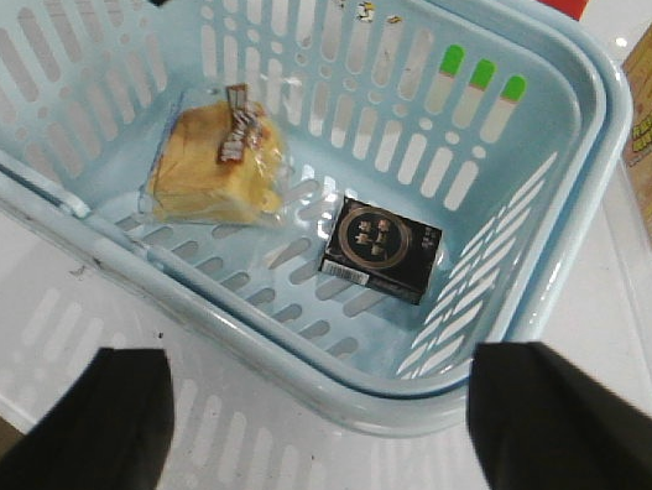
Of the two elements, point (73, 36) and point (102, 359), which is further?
point (73, 36)

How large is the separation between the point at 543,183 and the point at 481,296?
0.213ft

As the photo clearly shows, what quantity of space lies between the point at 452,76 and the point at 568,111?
72mm

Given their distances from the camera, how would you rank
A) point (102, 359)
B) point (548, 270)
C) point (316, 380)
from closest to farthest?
point (102, 359), point (316, 380), point (548, 270)

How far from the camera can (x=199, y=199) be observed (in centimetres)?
39.9

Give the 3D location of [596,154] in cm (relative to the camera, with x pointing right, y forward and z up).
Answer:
(12.0, 27.4, 4.0)

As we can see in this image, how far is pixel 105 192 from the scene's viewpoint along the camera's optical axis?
44.0 cm

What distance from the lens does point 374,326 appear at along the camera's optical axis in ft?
1.362

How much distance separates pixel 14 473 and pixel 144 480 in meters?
0.021

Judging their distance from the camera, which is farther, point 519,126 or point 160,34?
point 160,34

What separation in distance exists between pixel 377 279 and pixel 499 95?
0.451ft

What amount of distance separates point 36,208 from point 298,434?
22.4 cm

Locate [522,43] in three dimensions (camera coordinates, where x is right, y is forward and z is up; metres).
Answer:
(0.102, 0.318, 0.104)

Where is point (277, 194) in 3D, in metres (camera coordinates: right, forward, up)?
(-0.035, 0.443, 0.037)

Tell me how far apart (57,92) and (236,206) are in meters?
0.130

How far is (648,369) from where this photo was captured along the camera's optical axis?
0.429m

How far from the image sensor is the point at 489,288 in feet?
0.869

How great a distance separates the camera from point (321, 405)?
0.715 ft

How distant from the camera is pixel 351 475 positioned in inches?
14.98

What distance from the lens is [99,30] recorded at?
0.374 m

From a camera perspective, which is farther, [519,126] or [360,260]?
[360,260]

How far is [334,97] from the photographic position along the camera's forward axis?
1.365 ft

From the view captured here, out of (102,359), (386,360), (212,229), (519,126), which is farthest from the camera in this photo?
(212,229)
